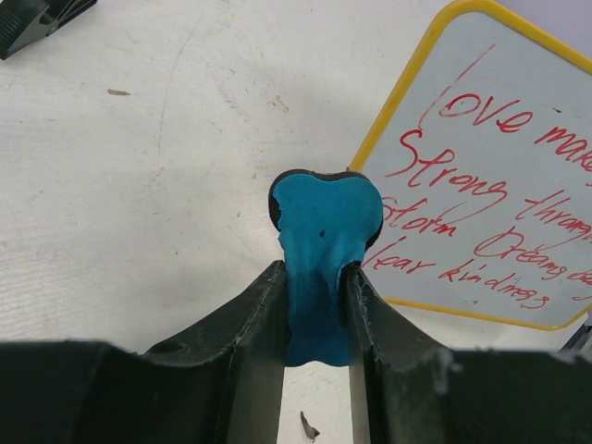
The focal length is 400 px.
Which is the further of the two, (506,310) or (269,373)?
(506,310)

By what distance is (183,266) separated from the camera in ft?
0.821

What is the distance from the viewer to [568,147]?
24.0 centimetres

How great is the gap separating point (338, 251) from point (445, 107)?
0.416ft

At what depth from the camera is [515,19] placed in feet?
0.601

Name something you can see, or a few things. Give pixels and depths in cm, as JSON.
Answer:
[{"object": "whiteboard", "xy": [533, 157], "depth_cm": 24.3}, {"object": "blue eraser", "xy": [325, 217], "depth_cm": 12.9}]

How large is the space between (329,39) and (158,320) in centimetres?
31.1

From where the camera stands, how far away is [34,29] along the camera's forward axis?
0.216m

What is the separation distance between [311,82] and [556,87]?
209 millimetres

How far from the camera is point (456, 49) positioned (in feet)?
0.620

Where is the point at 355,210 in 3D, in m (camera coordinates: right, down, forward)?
(0.020, -0.004, 0.129)

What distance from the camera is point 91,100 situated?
0.243 metres

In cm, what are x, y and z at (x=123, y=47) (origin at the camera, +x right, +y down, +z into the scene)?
(-10.8, -11.0, 26.3)

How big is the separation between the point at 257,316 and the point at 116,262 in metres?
0.161

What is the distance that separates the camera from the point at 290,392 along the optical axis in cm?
27.2

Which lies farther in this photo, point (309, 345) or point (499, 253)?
point (499, 253)

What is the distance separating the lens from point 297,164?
329 mm
